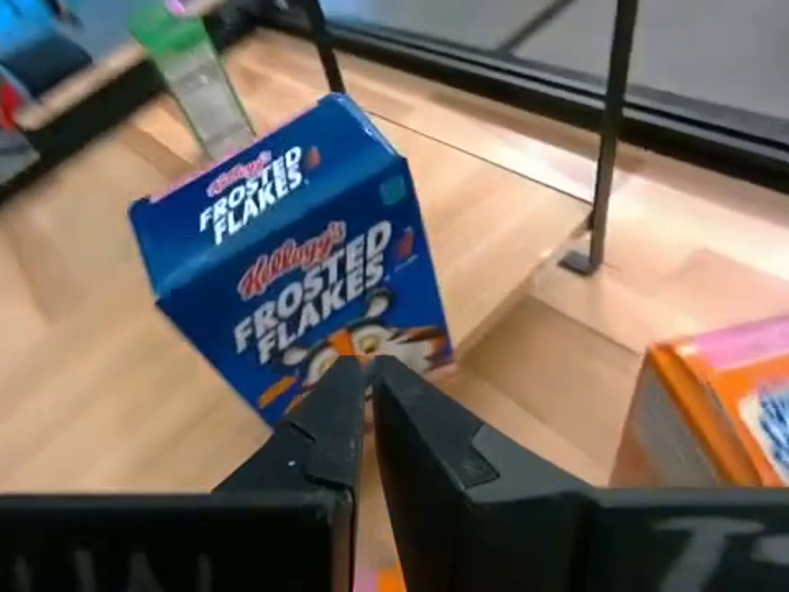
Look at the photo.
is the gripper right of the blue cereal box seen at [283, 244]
Yes
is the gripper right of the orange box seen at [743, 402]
No
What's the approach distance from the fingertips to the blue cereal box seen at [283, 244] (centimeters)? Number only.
4.5
